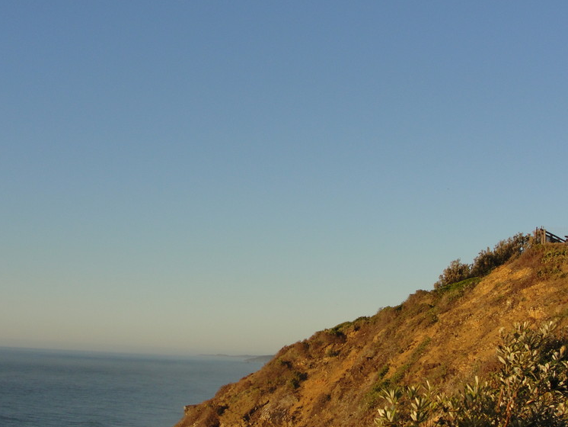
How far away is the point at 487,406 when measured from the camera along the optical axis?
5.68 m

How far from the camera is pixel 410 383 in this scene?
24978 millimetres

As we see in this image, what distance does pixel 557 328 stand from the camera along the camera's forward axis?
20.4m

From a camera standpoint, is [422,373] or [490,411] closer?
[490,411]

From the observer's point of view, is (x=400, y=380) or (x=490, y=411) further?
(x=400, y=380)

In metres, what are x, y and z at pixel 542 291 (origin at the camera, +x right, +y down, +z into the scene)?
(12.12, 3.67, 27.76)

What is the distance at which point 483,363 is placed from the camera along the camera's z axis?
72.7ft

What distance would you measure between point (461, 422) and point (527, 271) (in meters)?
27.8

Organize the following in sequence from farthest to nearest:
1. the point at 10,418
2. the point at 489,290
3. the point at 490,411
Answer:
the point at 10,418 > the point at 489,290 > the point at 490,411

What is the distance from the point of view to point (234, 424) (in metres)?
31.7

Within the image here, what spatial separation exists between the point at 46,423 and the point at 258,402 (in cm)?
4587

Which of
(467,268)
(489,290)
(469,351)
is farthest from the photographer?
(467,268)

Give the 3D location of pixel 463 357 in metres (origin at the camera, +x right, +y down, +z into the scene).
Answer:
(7.46, 5.98, 24.81)

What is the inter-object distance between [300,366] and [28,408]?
60.2m

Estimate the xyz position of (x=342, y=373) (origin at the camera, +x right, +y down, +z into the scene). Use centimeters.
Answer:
(304, 830, 3134)

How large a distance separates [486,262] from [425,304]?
7.49 meters

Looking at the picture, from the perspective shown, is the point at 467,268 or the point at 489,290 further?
the point at 467,268

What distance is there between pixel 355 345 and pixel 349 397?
20.5 ft

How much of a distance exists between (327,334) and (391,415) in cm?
3174

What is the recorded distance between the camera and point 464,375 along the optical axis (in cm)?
2219

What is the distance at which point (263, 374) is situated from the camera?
117 feet

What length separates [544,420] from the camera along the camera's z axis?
5.53 m

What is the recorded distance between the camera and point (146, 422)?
7579 cm
